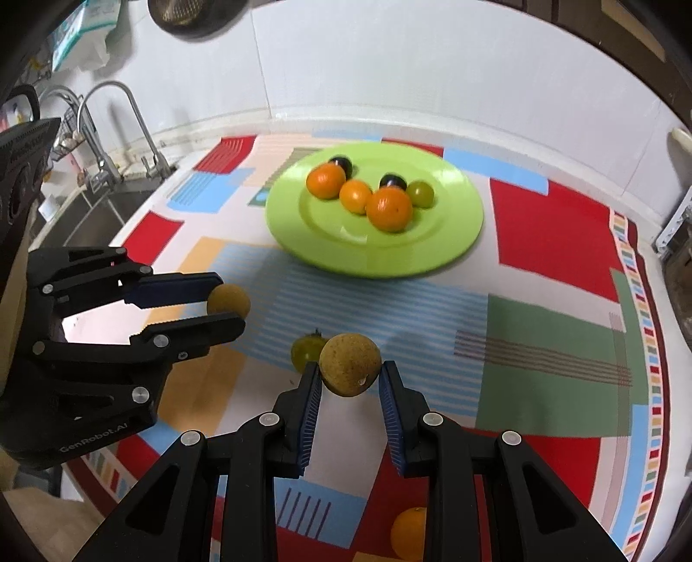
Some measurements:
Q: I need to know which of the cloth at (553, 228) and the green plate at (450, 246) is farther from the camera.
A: cloth
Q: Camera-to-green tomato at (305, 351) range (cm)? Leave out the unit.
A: 16.1
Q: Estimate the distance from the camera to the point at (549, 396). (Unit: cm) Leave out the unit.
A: 15.0
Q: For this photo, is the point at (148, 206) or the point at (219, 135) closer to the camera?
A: point at (148, 206)
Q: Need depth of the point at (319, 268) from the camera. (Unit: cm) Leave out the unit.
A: 22.3
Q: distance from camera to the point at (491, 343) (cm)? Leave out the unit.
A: 17.8
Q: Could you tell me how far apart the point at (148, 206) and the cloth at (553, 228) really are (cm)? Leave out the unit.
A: 57.1
